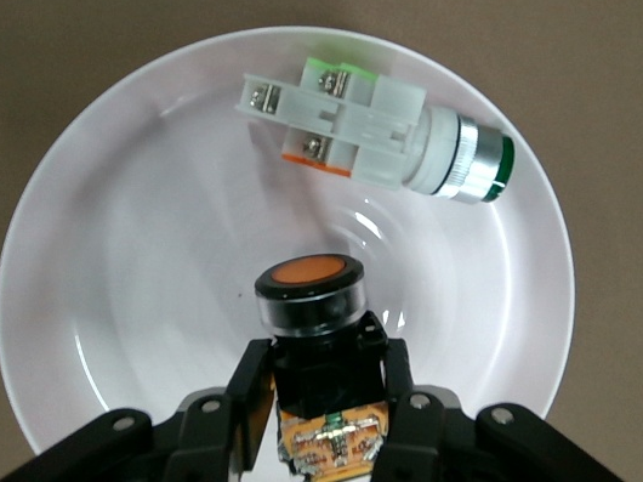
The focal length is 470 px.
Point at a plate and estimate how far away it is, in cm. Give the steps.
Pixel: (164, 199)
Edges: (4, 250), (559, 211)
Size in pixels = √((559 − 4)² + (250 − 211)²) = 556 px
Actual size ≈ 17.3 cm
Distance = focal length × actual size / size in pixels = 470 × 17.3 / 556 = 14.6 cm
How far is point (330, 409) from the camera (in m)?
0.142
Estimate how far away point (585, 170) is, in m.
0.176
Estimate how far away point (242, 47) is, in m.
0.140
